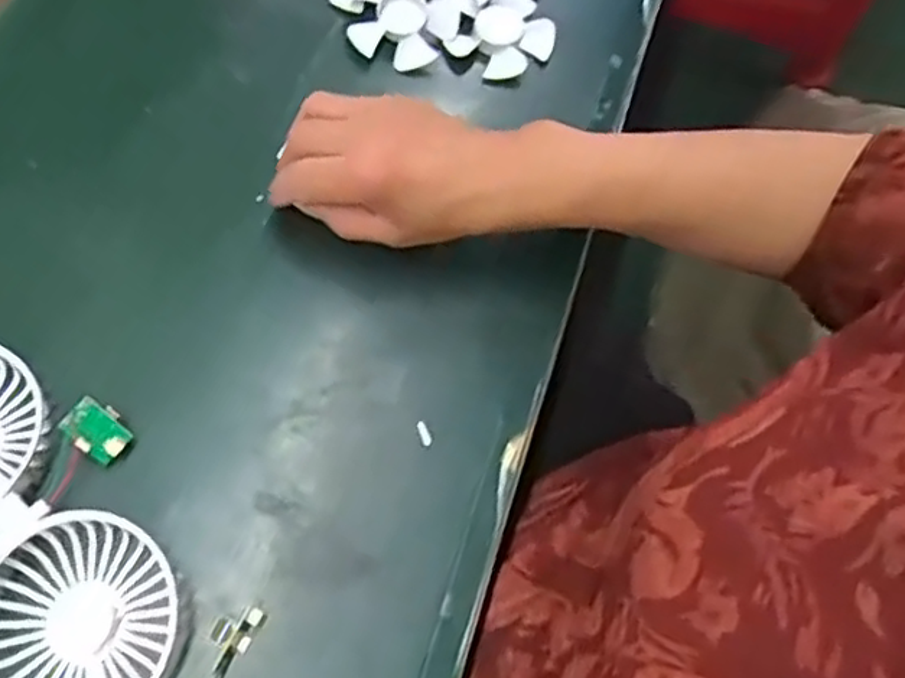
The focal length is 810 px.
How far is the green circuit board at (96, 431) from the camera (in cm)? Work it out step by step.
Opposite edges: (69, 410), (124, 454)
Actual size ≈ 3.5 cm
Size in pixels = √((124 - 69)² + (454 - 410)²) = 70 px
Distance = focal length · actual size / size in pixels = 810 · 3.5 / 70 = 40.5 cm
